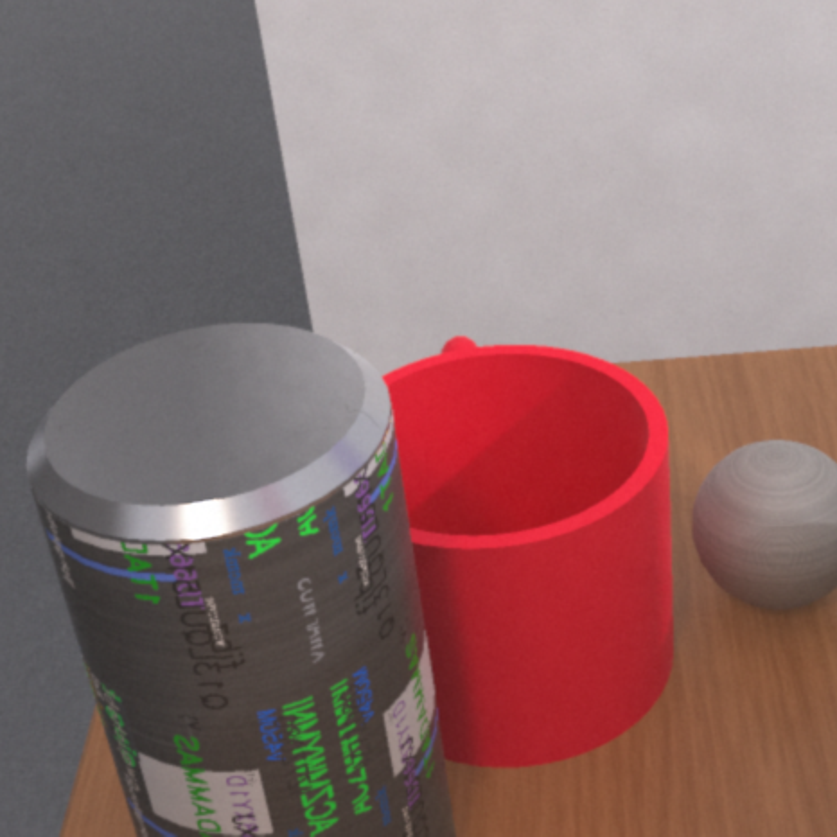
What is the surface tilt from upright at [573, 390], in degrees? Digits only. 0
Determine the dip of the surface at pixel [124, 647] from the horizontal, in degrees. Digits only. 90
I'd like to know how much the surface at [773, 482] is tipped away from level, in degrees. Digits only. 23
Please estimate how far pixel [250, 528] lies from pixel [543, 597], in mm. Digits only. 100
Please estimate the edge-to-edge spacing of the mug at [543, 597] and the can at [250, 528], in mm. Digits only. 7
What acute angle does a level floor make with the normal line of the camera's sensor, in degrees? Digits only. 34
